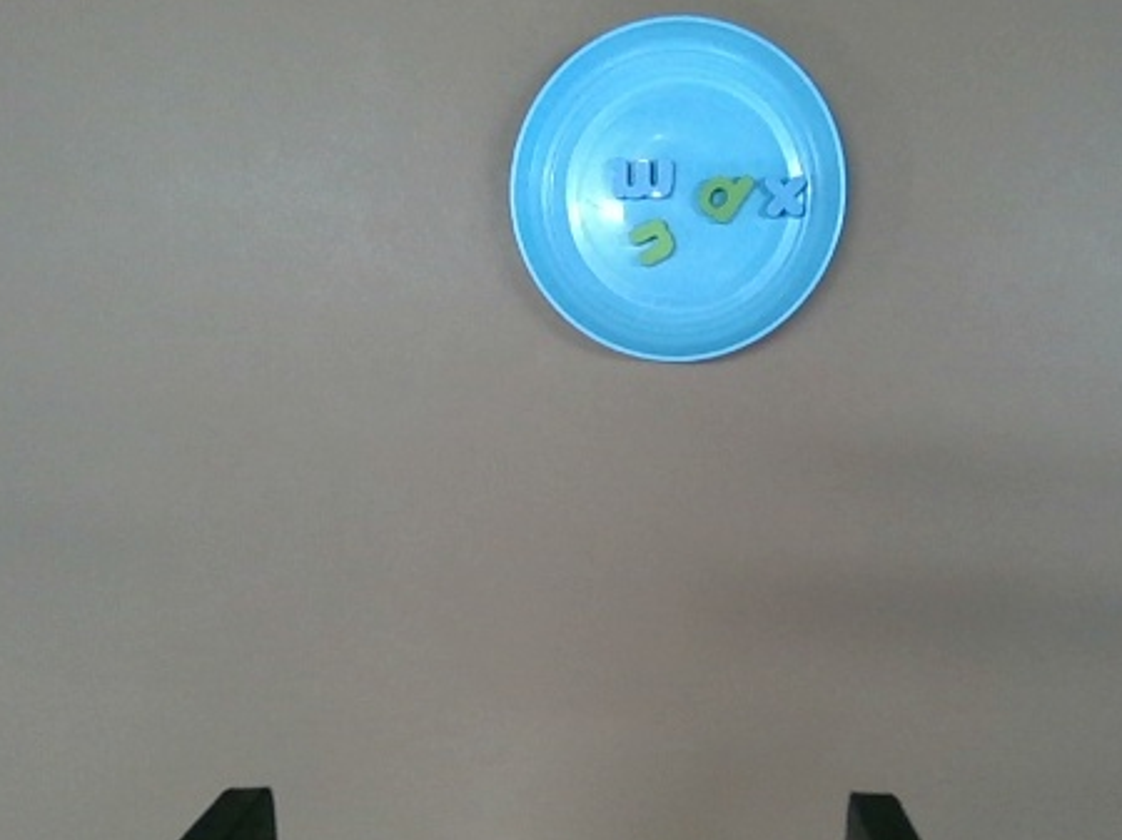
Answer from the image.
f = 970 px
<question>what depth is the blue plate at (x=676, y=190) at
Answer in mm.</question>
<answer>about 589 mm</answer>
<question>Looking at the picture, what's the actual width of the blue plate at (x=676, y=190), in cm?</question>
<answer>about 19.7 cm</answer>
